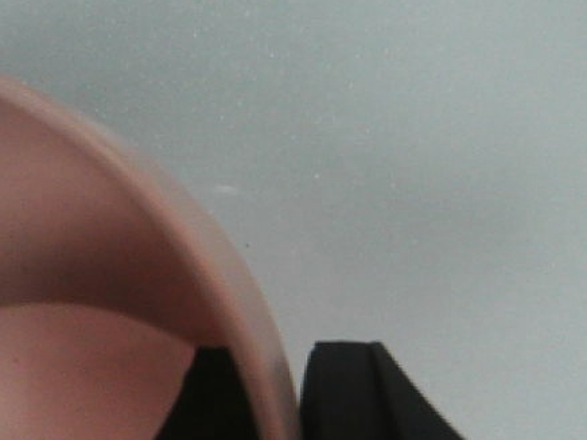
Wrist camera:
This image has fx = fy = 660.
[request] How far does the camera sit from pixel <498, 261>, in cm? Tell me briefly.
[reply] Pixel <498, 261> has a depth from the camera of 20.4 cm.
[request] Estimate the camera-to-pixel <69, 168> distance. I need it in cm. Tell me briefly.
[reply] The camera sees pixel <69, 168> at a depth of 13.3 cm.
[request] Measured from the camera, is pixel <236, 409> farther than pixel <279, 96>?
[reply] no
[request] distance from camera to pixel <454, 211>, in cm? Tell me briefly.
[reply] From where the picture was taken, pixel <454, 211> is about 20.6 cm away.
